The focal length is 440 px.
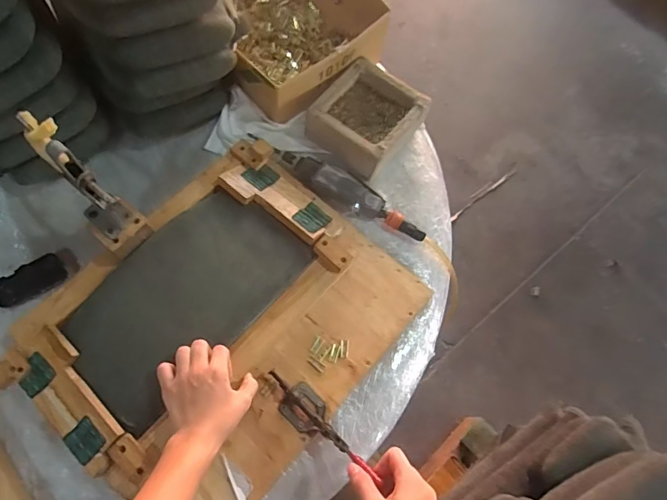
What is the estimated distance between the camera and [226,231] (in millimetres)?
675

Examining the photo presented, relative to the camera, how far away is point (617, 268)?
5.906ft

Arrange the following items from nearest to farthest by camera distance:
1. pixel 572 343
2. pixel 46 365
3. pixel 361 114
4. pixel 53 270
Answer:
pixel 46 365, pixel 53 270, pixel 361 114, pixel 572 343

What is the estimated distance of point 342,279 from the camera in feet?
2.417

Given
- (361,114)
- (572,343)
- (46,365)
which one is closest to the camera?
(46,365)

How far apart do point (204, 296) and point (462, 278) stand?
1166 mm

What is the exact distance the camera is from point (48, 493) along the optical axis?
575mm

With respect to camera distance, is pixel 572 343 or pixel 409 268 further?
pixel 572 343

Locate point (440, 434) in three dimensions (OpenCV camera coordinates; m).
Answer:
(0.316, 0.557, 1.365)

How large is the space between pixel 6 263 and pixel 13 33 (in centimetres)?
36.4

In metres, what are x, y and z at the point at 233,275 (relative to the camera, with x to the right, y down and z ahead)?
(-0.156, 0.039, 0.655)

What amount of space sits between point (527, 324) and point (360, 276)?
116.0 centimetres

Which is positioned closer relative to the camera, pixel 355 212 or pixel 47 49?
pixel 47 49

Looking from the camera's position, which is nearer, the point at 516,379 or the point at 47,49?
the point at 47,49

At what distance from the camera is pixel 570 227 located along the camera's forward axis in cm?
170.4

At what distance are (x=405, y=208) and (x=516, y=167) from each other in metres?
1.165

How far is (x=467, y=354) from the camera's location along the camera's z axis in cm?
157.0

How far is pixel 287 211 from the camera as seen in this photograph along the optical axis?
70.0 cm

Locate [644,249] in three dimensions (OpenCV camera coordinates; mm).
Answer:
(1234, -3, 1914)

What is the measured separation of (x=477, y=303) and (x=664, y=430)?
2.418 feet

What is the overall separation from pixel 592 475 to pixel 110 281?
2.970 ft

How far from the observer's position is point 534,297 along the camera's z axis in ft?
5.562

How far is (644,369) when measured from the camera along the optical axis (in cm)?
168.8
